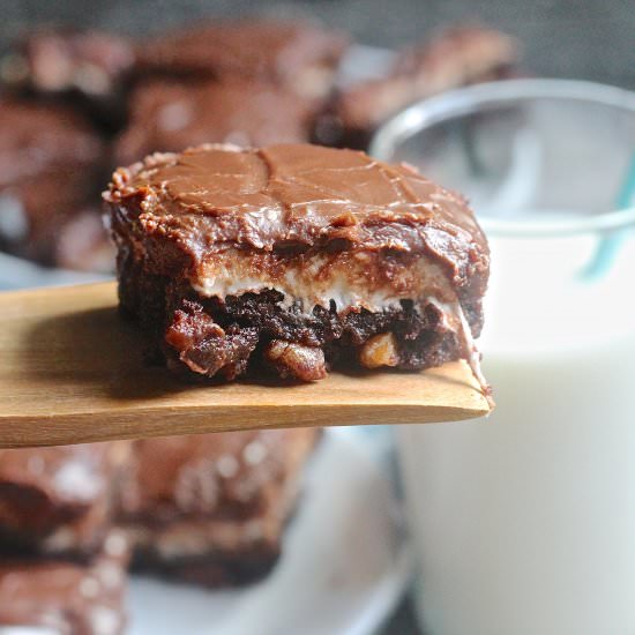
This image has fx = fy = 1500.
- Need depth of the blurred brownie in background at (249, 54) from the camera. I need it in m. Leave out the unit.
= 0.476
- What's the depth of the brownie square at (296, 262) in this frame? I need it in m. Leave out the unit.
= 0.208
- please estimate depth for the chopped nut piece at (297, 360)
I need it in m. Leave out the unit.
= 0.207
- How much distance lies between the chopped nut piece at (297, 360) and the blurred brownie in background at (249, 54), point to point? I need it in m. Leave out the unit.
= 0.284
